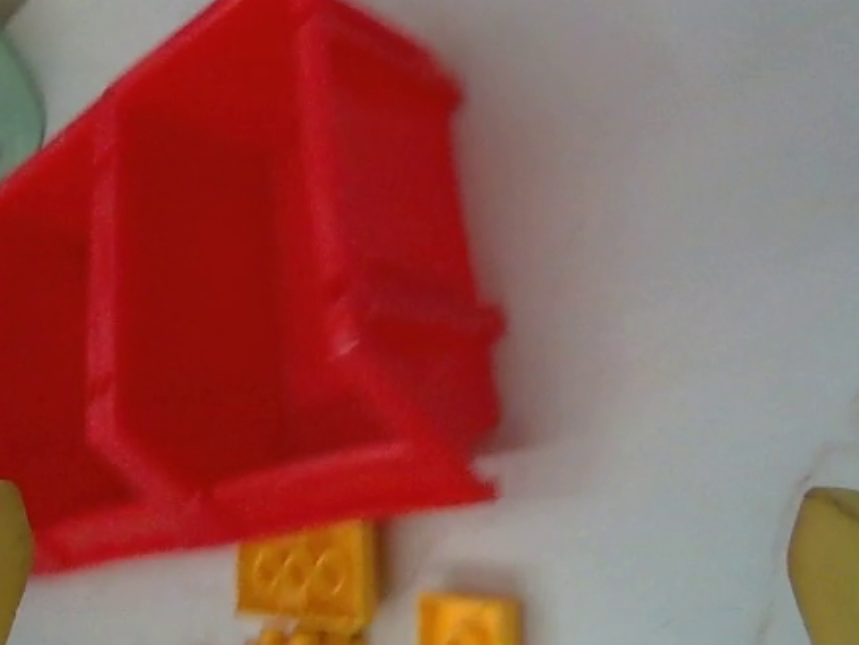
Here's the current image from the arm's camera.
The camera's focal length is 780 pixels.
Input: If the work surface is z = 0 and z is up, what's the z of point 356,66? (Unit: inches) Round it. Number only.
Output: 2
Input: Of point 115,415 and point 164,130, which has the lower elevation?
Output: point 164,130
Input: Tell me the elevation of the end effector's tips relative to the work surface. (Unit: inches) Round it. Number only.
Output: 5
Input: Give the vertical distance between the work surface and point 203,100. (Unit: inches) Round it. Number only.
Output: 2
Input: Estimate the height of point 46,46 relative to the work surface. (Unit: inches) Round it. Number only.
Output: 0
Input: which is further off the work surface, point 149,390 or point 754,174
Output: point 149,390
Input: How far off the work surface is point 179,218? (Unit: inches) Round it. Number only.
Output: 2
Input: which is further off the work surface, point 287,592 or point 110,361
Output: point 110,361
